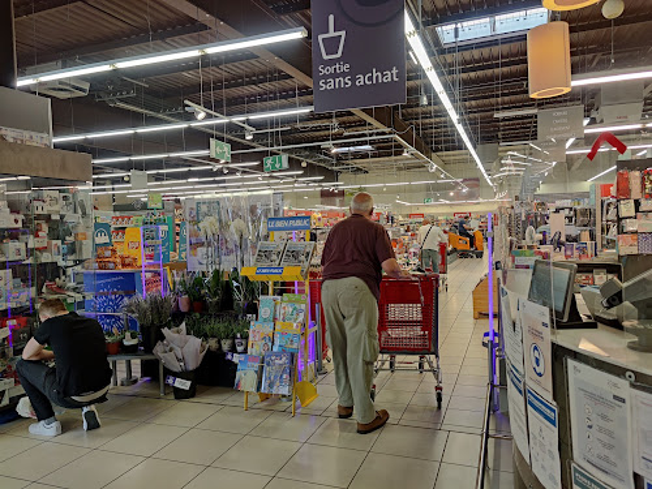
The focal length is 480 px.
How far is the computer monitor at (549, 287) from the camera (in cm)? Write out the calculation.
Edges: (565, 262), (556, 321)
Real size ≈ 24.0 cm
Size in the image = √((565 - 556)² + (321 - 262)²) = 60 px
Distance = focal length · real size / size in the image = 480 · 24.0 / 60 = 192.0 cm
